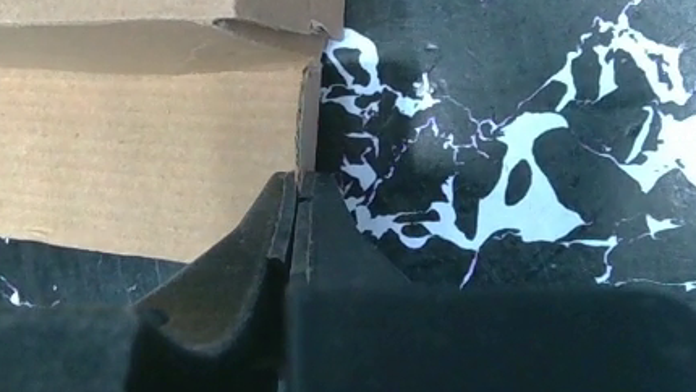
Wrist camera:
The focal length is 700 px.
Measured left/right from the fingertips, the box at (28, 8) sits 5 centimetres left.
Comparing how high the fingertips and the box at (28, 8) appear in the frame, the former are lower.
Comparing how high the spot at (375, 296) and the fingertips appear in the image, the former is lower.
